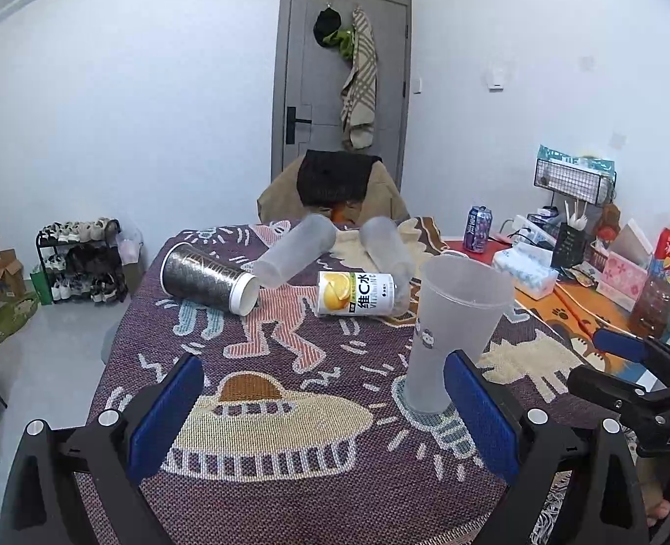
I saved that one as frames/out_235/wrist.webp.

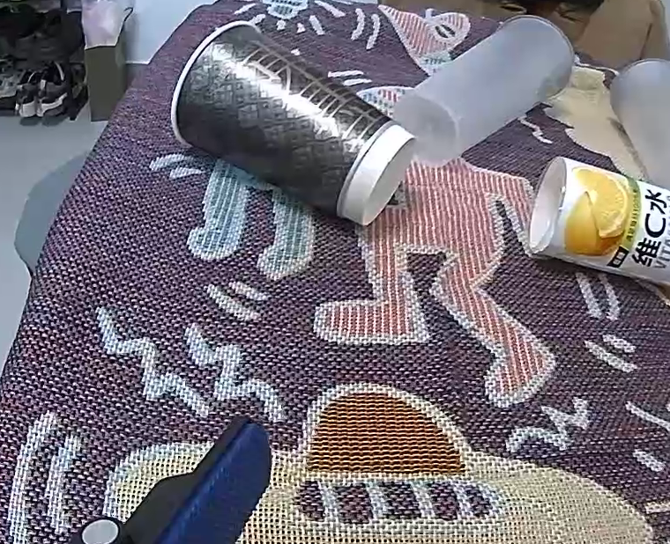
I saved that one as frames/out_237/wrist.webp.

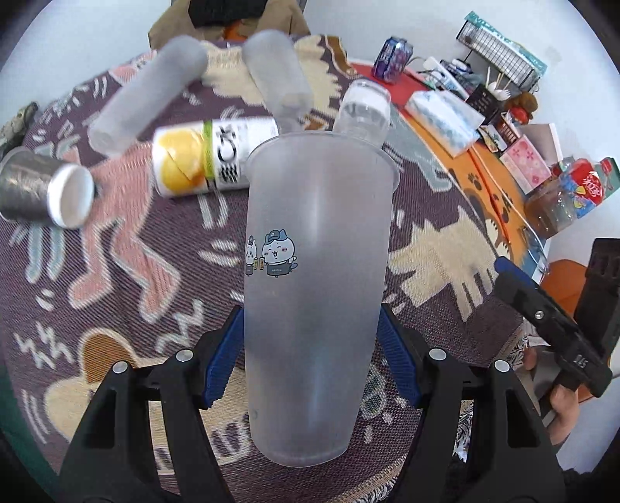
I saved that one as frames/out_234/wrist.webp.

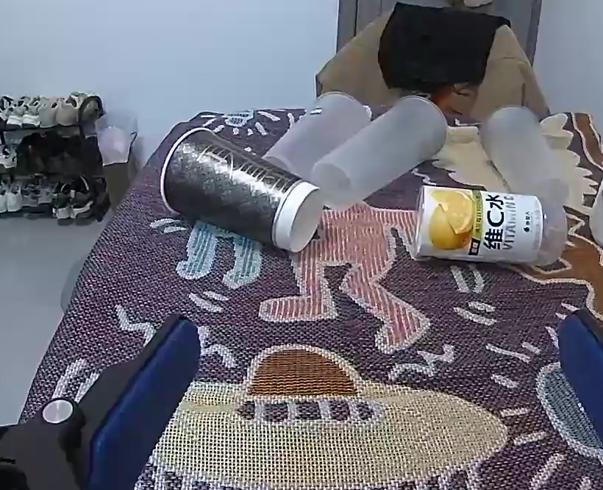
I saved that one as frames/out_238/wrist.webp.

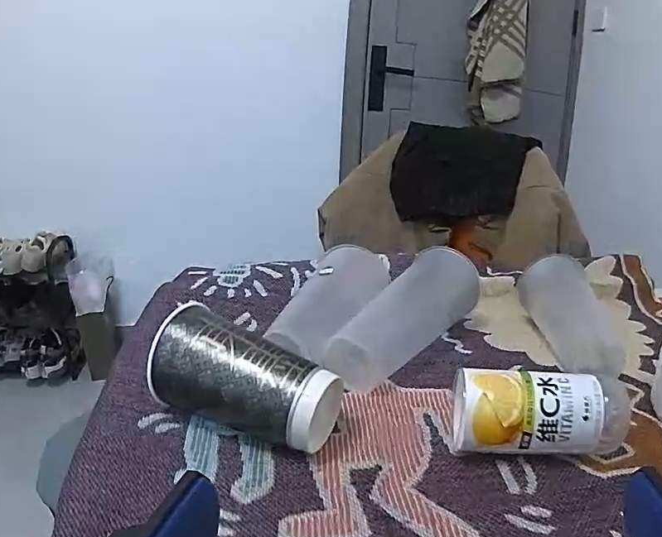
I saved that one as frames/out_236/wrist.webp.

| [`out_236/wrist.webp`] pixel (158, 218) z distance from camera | 1812 millimeters |
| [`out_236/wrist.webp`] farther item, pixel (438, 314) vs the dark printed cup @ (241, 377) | pixel (438, 314) |
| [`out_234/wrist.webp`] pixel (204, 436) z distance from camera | 43 millimeters |
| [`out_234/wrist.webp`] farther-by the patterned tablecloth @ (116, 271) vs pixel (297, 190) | 55 millimeters |
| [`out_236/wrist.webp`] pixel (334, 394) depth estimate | 359 millimeters |
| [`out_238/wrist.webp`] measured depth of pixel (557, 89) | 1563 millimeters |
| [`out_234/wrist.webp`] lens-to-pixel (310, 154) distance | 99 millimeters |
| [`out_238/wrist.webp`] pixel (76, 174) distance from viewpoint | 1774 millimeters |
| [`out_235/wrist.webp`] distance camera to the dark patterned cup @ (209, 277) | 390 millimeters |
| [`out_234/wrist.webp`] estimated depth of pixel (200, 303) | 168 millimeters |
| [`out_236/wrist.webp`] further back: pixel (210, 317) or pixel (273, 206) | pixel (273, 206) |
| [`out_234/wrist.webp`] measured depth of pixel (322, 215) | 98 millimeters |
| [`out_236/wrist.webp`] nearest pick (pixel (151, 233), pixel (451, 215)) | pixel (451, 215) |
